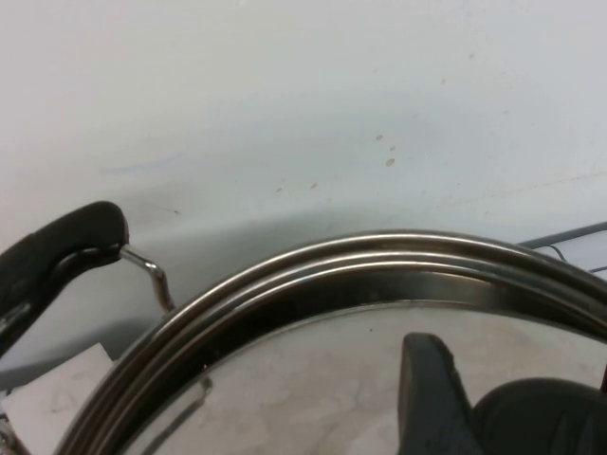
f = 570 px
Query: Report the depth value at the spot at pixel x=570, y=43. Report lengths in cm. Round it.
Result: Its depth is about 28 centimeters.
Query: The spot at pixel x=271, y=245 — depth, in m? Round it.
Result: It's about 0.33 meters away.
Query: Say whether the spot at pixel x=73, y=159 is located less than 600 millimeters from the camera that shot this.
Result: yes
